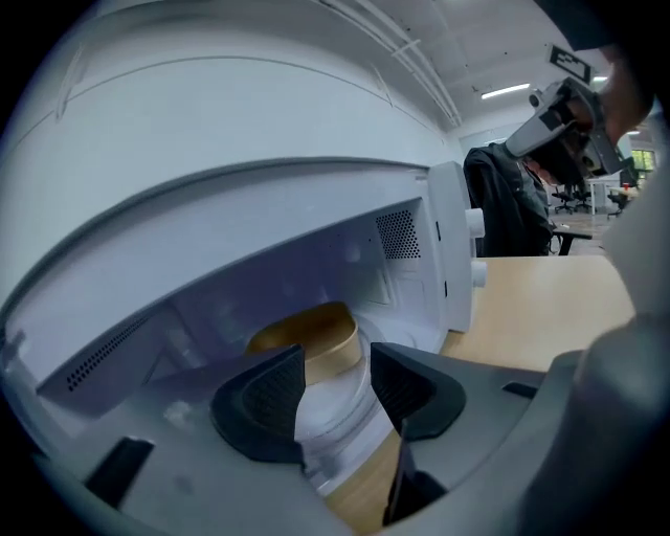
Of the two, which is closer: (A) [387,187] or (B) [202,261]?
(B) [202,261]

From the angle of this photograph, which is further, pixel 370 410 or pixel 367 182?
pixel 370 410

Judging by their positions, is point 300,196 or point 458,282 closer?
point 300,196

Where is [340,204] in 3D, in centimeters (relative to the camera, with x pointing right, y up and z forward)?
(0.2, 3.3, 7.9)

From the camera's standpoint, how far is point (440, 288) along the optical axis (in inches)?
6.58

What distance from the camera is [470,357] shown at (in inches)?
6.07

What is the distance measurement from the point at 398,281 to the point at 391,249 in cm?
4.4

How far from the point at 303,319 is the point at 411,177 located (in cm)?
23.3

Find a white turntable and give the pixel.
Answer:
(340, 425)

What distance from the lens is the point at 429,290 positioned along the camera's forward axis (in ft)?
0.565

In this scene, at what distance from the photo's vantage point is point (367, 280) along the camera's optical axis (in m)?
0.240

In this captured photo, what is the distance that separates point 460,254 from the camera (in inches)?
6.26

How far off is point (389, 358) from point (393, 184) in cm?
11.2

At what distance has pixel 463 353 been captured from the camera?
166mm

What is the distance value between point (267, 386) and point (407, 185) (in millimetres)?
163

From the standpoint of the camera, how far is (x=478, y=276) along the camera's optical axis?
6.49 inches

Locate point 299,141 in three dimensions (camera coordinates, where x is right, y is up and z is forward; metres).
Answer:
(-0.017, 0.058, 0.061)

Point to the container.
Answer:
(309, 335)

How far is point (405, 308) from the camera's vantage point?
0.209 meters
